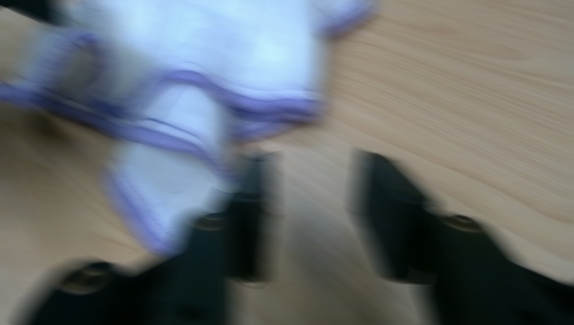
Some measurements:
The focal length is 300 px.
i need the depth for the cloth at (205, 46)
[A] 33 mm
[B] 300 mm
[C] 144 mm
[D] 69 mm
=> C
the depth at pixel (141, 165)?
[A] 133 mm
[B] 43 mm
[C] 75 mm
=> A
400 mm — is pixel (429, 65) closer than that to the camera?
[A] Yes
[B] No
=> A
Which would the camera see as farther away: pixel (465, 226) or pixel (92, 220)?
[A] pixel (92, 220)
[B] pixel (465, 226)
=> A
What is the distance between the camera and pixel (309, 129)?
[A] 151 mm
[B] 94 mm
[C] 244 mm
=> A
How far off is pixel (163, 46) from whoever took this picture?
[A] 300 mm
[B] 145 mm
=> B
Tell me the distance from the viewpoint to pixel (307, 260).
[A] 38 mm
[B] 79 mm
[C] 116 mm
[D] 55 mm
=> C
